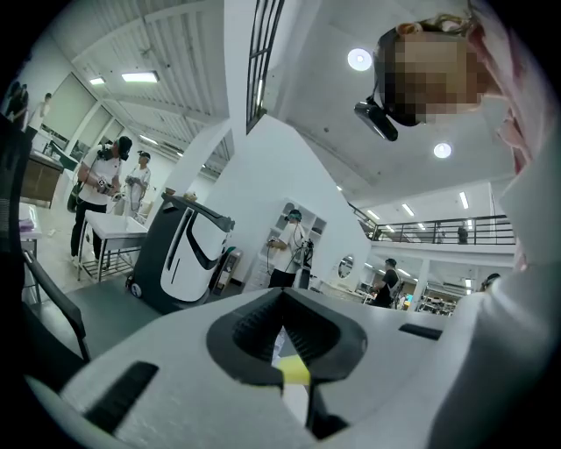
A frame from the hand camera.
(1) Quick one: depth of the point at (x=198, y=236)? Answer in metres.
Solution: 0.96 m.
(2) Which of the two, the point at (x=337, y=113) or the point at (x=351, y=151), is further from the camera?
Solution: The point at (x=351, y=151).
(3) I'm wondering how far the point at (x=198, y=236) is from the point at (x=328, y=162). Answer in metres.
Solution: 6.68 m.
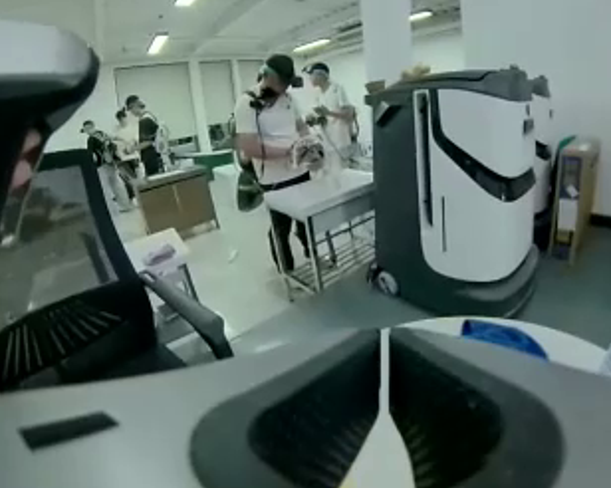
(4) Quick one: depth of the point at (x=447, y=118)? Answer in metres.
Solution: 0.90 m.
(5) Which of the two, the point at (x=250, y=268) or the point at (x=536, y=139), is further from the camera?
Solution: The point at (x=250, y=268).
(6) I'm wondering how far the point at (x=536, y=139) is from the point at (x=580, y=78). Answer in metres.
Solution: 0.66 m.
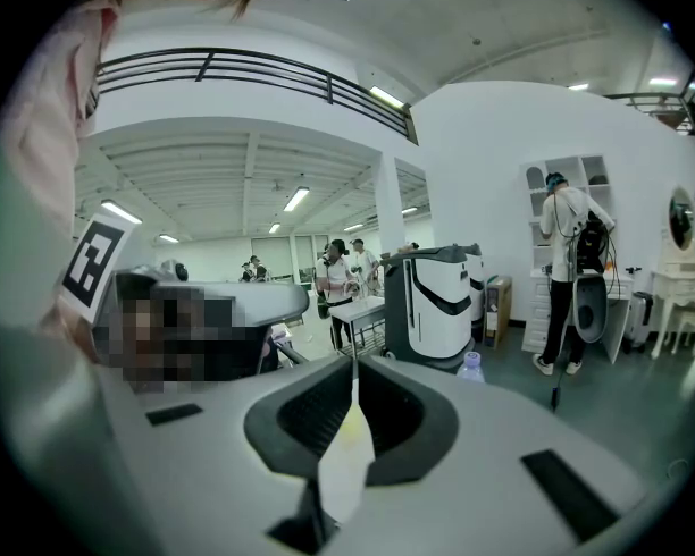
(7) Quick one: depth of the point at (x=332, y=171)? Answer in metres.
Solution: 2.57 m.
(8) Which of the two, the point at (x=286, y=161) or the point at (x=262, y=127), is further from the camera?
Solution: The point at (x=286, y=161).
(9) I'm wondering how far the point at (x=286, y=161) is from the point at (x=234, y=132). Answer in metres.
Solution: 0.90 m.
